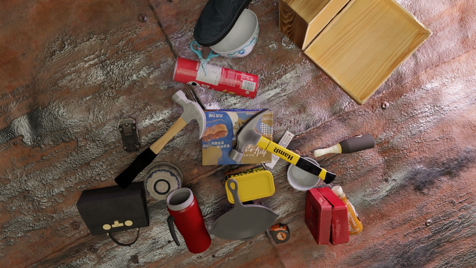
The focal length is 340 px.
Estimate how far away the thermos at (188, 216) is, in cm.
98.9
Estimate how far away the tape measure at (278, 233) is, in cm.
109.2
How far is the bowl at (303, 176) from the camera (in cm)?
105.3
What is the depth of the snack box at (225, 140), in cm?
98.9
